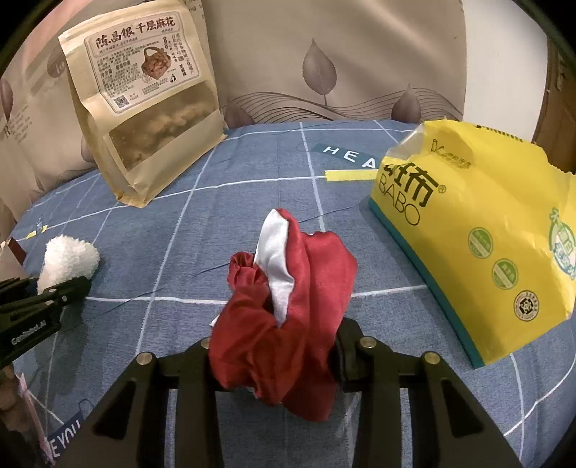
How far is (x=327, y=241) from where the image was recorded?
8.6cm

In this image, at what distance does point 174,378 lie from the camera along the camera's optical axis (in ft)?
0.20

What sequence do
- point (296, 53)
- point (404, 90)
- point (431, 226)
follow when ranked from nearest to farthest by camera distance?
point (431, 226) < point (296, 53) < point (404, 90)

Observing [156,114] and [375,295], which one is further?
[156,114]

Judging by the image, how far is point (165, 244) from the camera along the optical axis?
0.537 feet

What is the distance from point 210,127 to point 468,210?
0.982 ft

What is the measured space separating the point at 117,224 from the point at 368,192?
26.2 cm

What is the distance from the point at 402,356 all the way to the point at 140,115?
277 mm

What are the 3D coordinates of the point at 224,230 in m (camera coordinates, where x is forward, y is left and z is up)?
(0.169, 0.049, 0.011)

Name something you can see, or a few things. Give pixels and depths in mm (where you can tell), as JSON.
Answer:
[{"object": "glossy yellow tissue pack", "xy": [479, 234]}, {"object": "beige leaf-print pillow", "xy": [324, 58], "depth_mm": 235}, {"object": "tan paper snack bag", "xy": [144, 104], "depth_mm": 160}]

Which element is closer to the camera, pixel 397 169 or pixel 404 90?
pixel 397 169

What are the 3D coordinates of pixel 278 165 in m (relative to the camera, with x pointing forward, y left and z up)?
(0.223, 0.010, 0.082)

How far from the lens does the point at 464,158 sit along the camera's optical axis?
97 millimetres

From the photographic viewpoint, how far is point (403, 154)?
5.42 inches

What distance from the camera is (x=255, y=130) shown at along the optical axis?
29.3 cm

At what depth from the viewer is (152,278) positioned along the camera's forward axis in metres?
0.14

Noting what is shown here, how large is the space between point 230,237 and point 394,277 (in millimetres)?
120

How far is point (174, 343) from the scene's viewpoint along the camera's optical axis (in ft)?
0.37
